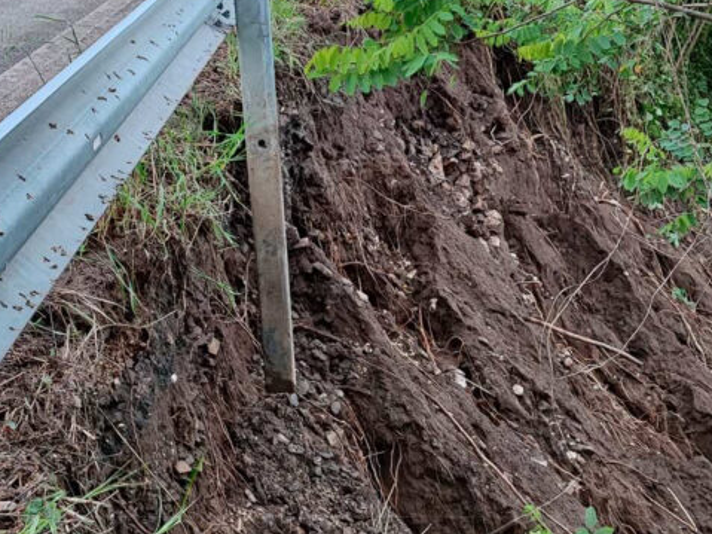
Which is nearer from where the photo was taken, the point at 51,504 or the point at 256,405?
the point at 51,504

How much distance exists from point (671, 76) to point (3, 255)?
746 cm

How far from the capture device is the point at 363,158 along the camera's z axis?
15.7 feet

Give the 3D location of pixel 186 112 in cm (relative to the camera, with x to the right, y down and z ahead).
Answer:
(-68, -62, 381)

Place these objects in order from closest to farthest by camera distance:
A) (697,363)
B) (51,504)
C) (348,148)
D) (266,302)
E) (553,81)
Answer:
(51,504), (266,302), (348,148), (697,363), (553,81)

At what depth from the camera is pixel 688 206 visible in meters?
7.26

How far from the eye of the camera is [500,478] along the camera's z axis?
3638mm

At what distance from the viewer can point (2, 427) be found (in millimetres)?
2270

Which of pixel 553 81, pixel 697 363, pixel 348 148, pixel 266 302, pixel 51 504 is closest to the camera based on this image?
pixel 51 504

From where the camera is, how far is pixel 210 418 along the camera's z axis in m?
3.02

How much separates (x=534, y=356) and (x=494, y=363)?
48 centimetres

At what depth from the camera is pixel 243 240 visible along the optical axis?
3.66 meters

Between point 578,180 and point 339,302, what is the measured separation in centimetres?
312

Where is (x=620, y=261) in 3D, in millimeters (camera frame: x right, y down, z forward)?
(1616, -37, 6002)

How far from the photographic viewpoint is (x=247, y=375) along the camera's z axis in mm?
3325

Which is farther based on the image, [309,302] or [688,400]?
[688,400]

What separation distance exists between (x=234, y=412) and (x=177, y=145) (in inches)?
42.0

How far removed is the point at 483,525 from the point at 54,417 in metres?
1.75

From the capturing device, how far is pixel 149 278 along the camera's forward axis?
9.92ft

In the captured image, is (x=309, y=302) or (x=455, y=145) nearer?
(x=309, y=302)

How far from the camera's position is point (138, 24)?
6.93 feet

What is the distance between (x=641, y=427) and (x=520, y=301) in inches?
34.2

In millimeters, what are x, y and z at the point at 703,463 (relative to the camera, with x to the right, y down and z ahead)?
(1672, 945, 4763)
